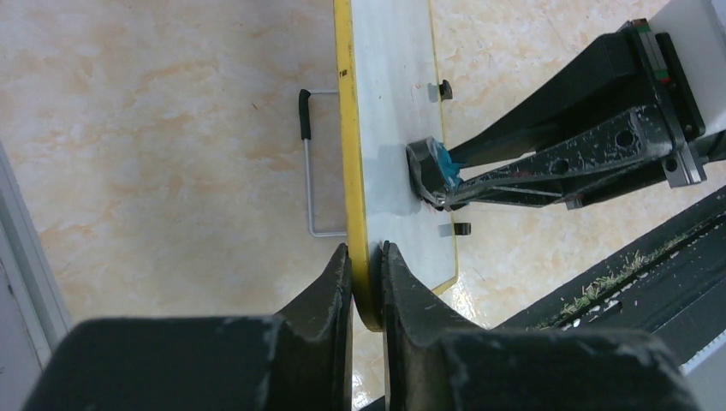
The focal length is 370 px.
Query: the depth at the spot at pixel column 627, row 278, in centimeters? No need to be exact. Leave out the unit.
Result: 46
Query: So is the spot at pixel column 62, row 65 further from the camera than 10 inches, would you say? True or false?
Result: True
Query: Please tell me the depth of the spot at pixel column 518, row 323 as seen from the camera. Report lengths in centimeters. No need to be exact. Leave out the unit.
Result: 41
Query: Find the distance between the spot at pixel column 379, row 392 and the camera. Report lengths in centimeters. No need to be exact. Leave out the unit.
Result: 36
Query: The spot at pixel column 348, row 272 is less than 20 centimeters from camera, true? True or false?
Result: True
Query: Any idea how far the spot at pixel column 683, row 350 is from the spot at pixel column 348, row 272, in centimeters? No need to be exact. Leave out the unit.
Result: 55
